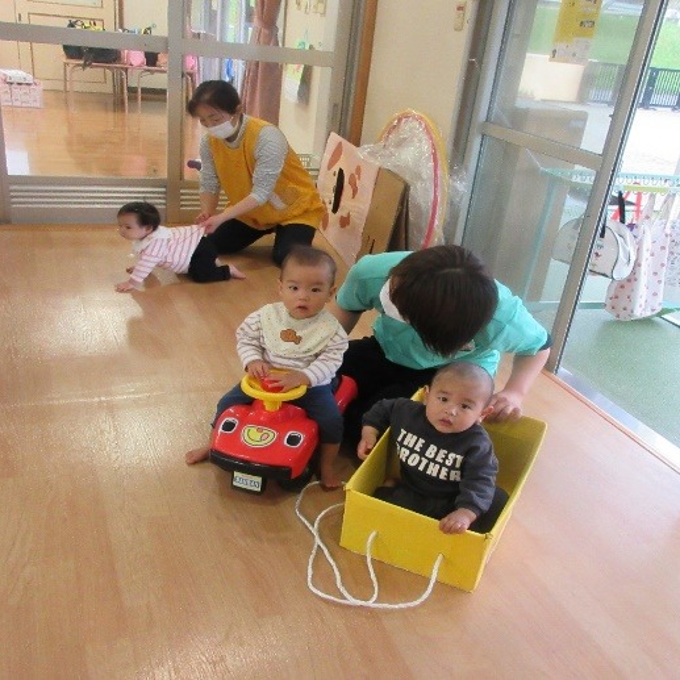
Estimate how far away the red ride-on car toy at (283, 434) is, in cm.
171.4
